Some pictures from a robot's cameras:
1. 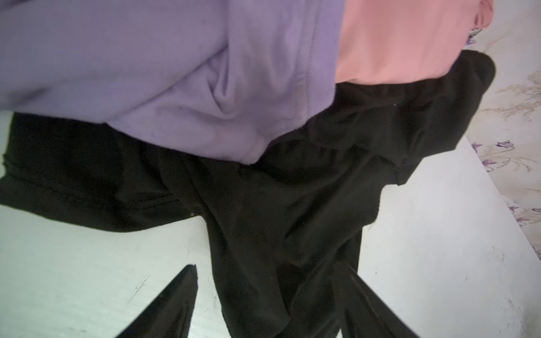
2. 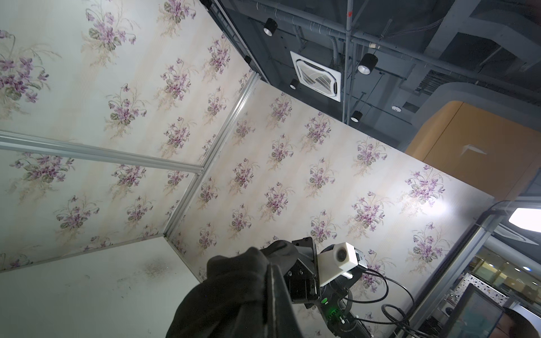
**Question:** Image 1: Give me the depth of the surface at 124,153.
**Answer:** about 107 mm

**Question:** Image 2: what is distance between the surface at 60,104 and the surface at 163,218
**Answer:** about 636 mm

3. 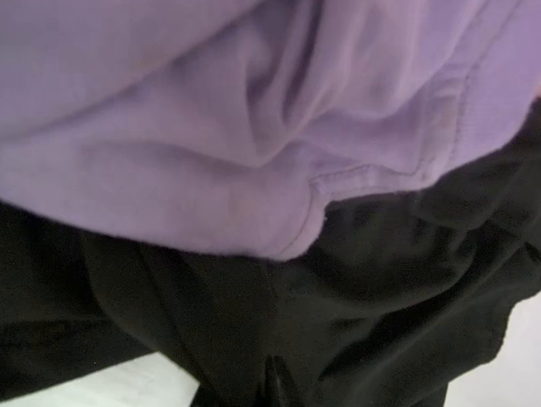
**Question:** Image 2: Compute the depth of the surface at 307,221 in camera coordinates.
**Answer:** about 836 mm

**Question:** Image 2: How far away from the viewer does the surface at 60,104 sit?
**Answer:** about 502 mm

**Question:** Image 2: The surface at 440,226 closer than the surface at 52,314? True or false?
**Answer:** false

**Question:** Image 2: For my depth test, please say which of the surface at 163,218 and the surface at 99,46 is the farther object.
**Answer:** the surface at 163,218

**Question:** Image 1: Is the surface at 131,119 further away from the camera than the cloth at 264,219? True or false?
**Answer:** false

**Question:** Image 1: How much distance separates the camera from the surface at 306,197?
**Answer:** about 157 mm

